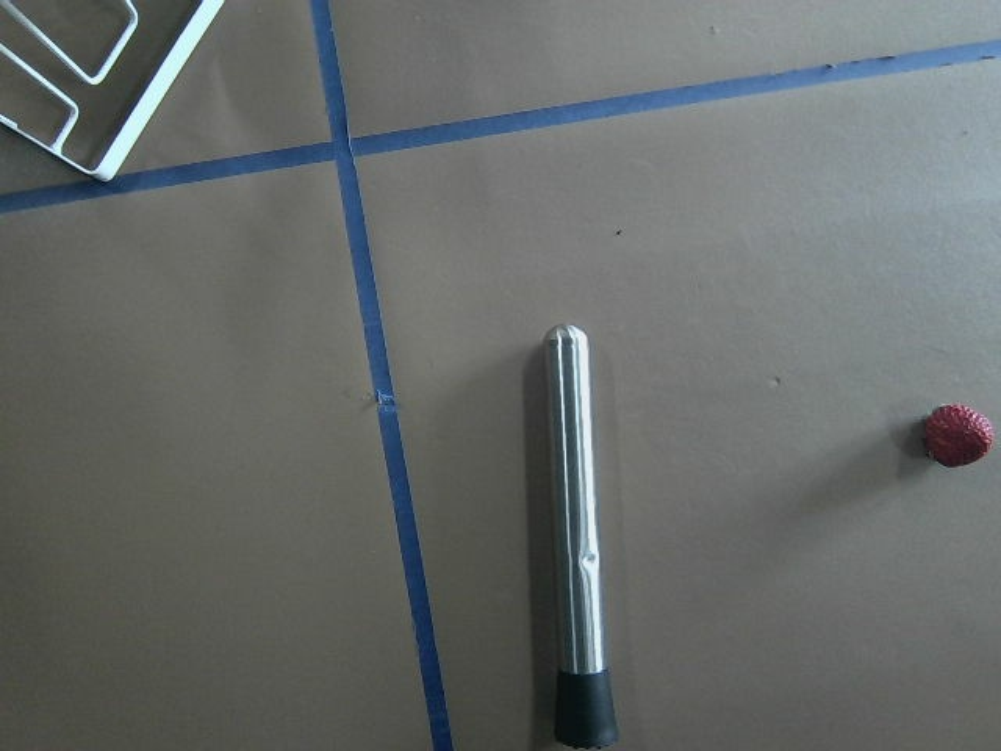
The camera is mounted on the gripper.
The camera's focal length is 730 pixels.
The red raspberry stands 0.03 meters high.
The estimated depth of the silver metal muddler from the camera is 0.36 meters.
